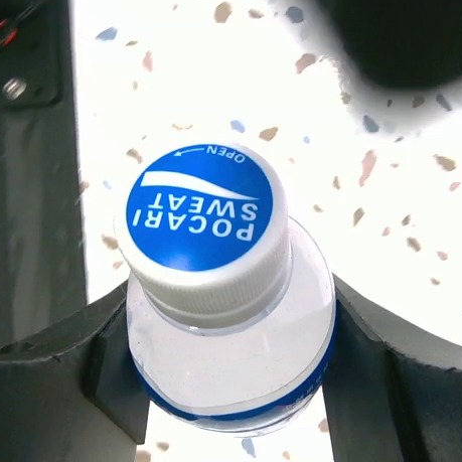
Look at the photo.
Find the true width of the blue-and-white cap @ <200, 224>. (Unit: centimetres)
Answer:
2.7 centimetres
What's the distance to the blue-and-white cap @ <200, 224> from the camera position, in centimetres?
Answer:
6.3 centimetres
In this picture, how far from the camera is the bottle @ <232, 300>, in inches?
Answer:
2.6 inches
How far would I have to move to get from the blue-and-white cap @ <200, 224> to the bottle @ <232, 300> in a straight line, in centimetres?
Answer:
1.4 centimetres
